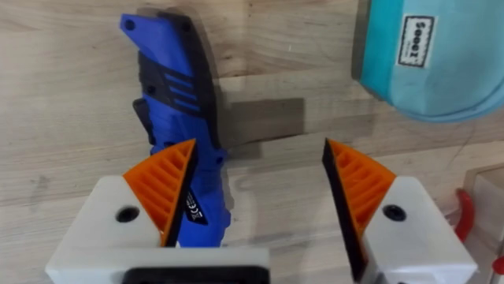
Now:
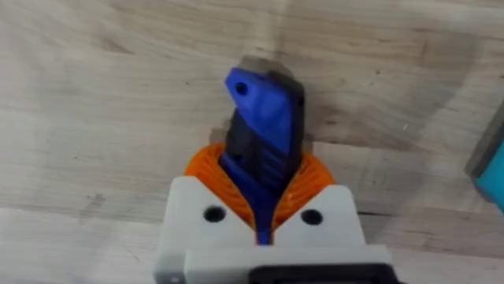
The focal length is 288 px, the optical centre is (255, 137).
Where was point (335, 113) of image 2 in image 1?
[229, 48]
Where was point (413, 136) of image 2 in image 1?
[299, 54]
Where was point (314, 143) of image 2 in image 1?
[222, 80]
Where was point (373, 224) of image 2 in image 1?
[297, 144]
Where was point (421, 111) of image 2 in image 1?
[298, 31]
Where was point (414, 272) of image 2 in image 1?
hidden
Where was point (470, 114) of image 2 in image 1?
[337, 26]
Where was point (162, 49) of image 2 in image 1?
[63, 20]
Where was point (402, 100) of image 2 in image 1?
[279, 25]
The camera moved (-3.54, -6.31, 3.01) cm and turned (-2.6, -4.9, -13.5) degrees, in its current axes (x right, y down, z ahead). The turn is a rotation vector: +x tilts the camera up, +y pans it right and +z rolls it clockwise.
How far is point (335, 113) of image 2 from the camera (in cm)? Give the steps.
Match in image 1: (229, 48)
Lens distortion: small
Without the rotation = (229, 48) rotated by (2.6, 4.9, 13.5) degrees = (277, 33)
Disparity in y = 33 − 113 = -80 px
Pixels from centre = 33 − 137 = -104 px
Depth = (focal length × move down − pixels from centre × move ahead) / disparity = (288 × (-6.31) − (-104) × 3.01) / (-80) = (-1817.28 − (-313.04)) / (-80) = -1504.24 / (-80) = 18.8 cm
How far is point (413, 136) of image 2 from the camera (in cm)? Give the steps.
Match in image 1: (299, 54)
Lens distortion: small
Without the rotation = (299, 54) rotated by (2.6, 4.9, 13.5) degrees = (346, 54)
Disparity in y = 54 − 136 = -82 px
Pixels from centre = 54 − 137 = -83 px
Depth = (focal length × move down − pixels from centre × move ahead) / disparity = (288 × (-6.31) − (-83) × 3.01) / (-82) = (-1817.28 − (-249.83)) / (-82) = -1567.45 / (-82) = 19.1 cm
